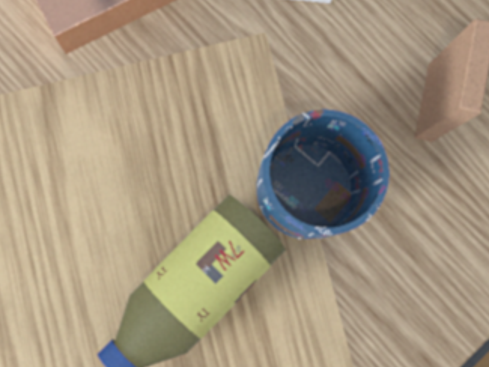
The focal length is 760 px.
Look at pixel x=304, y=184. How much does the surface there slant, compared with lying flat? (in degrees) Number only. 0
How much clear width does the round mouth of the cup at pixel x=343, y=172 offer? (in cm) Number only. 6.6
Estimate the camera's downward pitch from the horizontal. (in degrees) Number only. 83
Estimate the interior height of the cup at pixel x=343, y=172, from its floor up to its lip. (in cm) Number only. 9.0
